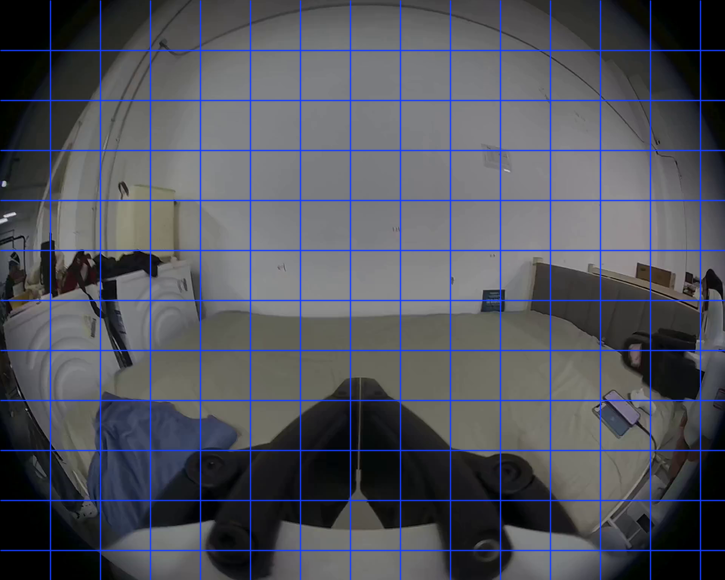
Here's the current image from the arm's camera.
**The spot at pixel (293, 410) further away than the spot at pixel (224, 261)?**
No

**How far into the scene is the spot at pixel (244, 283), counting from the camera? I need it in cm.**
117.2 centimetres

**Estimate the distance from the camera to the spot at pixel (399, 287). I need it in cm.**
118.1 centimetres

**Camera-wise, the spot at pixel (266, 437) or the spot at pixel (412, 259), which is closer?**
The spot at pixel (266, 437)

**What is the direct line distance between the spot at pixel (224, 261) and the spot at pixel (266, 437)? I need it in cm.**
113.7 centimetres

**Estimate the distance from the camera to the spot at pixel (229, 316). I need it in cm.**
106.6 centimetres

